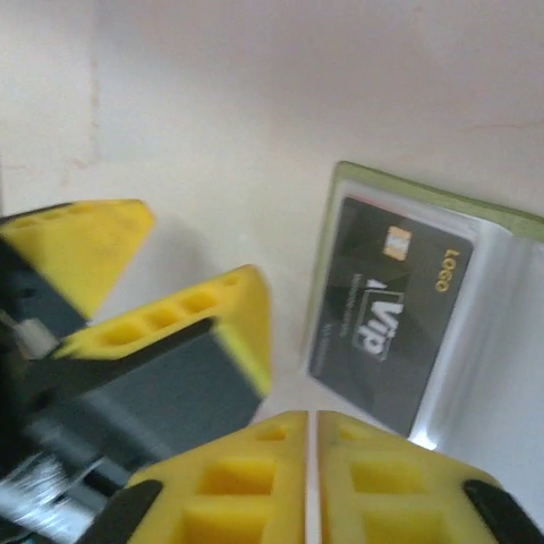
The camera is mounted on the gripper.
Q1. Swinging the camera right or left would put the black credit card at (382, 307) farther from the centre of view. Which is it?
[A] right [B] left
A1. B

Q2. If the gripper is at the image centre, which way, left or right, must it move in the image to get away from the black credit card at (382, 307)?
[A] left [B] right
A2. A

